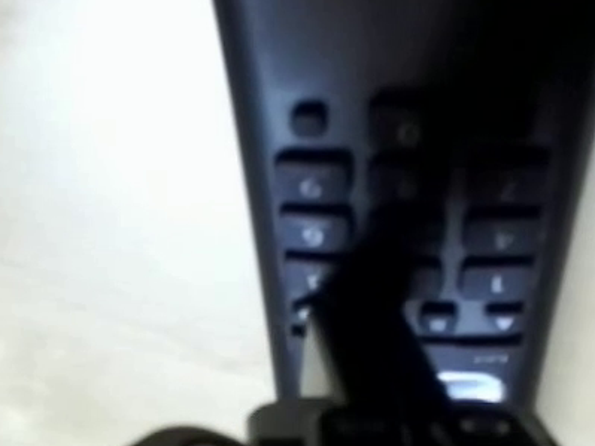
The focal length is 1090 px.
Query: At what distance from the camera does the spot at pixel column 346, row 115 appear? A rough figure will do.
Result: 15 centimeters.
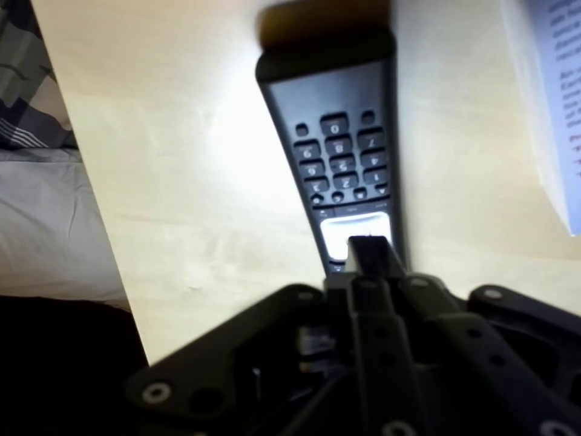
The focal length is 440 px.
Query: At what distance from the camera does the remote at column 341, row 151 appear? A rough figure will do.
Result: 18 centimeters.
